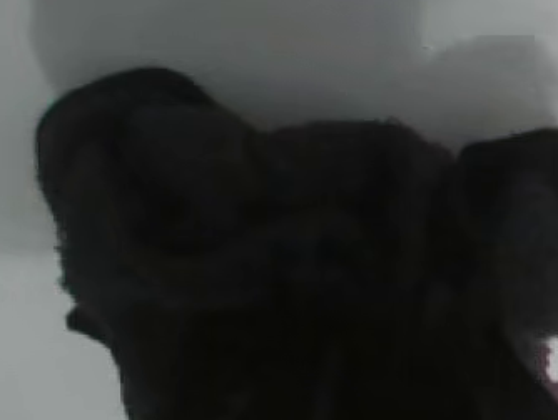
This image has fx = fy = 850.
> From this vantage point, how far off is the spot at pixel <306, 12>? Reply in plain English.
Judging by eye, the spot at pixel <306, 12> is 13cm from the camera.
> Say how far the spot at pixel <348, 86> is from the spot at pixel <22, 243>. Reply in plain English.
A string stretched from the spot at pixel <348, 86> to the spot at pixel <22, 243> would measure 6cm.
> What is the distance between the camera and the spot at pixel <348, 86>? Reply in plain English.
In this image, the depth of the spot at pixel <348, 86> is roughly 13cm.
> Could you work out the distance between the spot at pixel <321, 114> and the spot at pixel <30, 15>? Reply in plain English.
Measured in 3D, the distance from the spot at pixel <321, 114> to the spot at pixel <30, 15> is 4cm.
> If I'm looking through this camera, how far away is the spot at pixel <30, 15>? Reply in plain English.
The estimated depth of the spot at pixel <30, 15> from the camera is 13cm.
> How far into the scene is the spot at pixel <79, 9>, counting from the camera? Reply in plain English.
From where the picture was taken, the spot at pixel <79, 9> is about 13cm away.
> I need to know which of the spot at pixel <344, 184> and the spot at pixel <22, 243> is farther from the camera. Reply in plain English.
Of the spot at pixel <344, 184> and the spot at pixel <22, 243>, the more distant from the viewpoint is the spot at pixel <22, 243>.
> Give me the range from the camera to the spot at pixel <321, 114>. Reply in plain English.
From the viewpoint of this photo, the spot at pixel <321, 114> is 13cm away.
